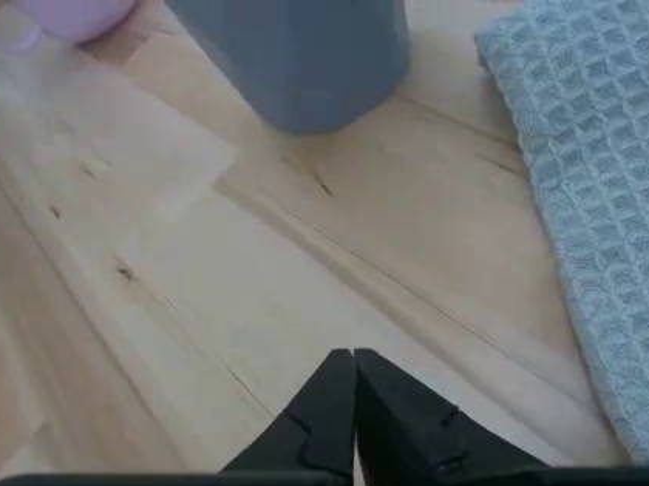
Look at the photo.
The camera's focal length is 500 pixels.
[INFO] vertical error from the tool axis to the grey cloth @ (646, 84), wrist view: up: 58 mm
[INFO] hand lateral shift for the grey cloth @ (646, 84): right: 84 mm
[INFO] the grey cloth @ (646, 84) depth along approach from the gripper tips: 50 mm
